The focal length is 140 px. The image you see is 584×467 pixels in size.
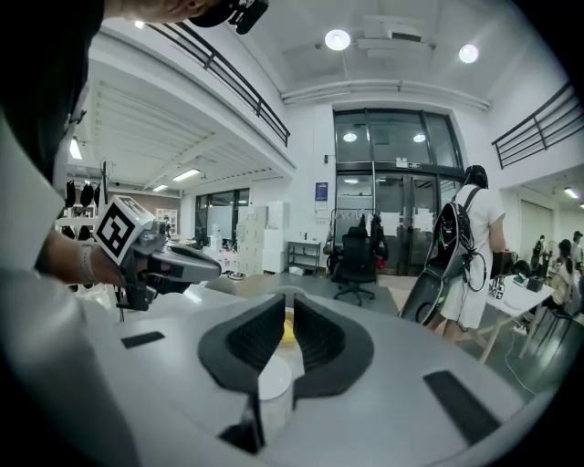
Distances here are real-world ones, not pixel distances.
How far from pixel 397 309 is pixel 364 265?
2.865 ft

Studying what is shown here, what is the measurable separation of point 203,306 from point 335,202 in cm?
320.3

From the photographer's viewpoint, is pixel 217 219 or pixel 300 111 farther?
pixel 217 219

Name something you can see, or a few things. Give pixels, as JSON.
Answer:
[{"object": "yellow plate", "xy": [286, 331]}, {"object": "white plate", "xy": [274, 378]}]

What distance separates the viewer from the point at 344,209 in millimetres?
3161

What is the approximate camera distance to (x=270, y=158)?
2.514m

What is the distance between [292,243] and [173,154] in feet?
11.721

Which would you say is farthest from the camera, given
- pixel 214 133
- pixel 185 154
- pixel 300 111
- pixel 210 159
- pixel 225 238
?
pixel 225 238

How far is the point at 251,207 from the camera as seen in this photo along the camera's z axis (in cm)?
360.0

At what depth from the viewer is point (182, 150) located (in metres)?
2.290

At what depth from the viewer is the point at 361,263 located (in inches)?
85.48

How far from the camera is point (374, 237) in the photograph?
2.475m

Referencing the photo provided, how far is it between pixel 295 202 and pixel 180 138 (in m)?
2.892

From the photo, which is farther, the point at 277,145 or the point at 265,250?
the point at 265,250

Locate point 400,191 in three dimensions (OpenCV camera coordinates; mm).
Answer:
(2665, -930, 2816)

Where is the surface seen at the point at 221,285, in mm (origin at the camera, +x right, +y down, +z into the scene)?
(-458, 367, 806)

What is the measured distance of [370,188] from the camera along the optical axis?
307.4 cm

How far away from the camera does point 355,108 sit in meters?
2.986
